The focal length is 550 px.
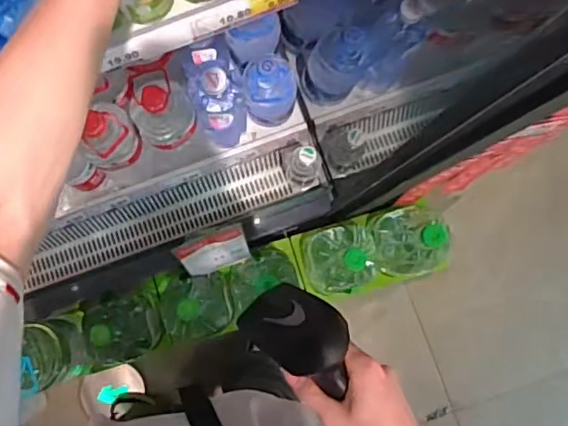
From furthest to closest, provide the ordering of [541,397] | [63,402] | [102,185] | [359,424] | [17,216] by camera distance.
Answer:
[541,397], [63,402], [102,185], [359,424], [17,216]

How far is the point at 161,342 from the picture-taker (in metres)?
1.37

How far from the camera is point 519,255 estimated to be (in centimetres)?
168.3

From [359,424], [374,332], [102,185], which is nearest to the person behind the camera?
[359,424]

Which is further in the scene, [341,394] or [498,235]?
[498,235]

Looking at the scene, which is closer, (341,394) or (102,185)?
(341,394)

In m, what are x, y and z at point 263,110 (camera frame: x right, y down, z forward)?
(-0.043, -0.199, 1.089)

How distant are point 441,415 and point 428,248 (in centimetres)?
57.8

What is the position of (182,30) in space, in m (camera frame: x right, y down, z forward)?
(-0.143, -0.252, 0.768)

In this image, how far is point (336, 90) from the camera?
3.522ft

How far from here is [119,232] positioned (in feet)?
3.97

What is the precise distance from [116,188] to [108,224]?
0.12 metres

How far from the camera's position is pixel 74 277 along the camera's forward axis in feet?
3.86

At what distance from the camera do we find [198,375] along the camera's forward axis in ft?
4.39

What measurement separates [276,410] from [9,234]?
1.377 feet

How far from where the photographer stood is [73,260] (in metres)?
1.16

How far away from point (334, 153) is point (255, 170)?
0.20 metres

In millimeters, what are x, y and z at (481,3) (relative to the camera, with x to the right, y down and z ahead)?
(317, -338, 943)

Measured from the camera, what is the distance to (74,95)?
329 millimetres

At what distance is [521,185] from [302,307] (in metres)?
1.33

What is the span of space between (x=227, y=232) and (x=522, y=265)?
101.0 cm

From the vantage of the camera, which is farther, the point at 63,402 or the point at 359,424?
the point at 63,402

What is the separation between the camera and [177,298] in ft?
3.91
